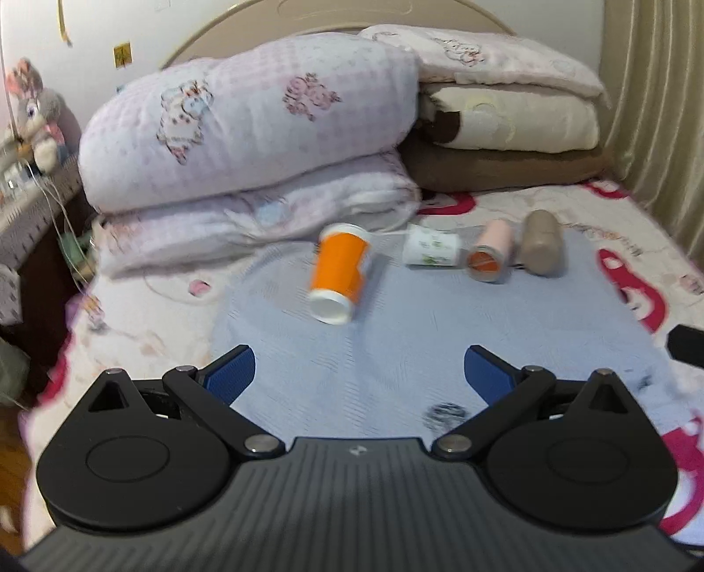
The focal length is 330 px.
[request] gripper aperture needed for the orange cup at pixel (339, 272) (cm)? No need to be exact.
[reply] 7 centimeters
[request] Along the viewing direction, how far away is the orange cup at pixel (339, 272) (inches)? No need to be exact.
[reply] 18 inches
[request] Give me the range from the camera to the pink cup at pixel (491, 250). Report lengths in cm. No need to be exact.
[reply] 46 centimeters
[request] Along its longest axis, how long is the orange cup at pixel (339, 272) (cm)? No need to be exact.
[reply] 15 centimeters
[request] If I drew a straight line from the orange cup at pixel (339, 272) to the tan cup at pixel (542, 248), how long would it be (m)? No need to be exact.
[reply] 0.32 meters
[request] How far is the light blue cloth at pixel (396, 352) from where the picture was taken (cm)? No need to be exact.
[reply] 41 centimeters
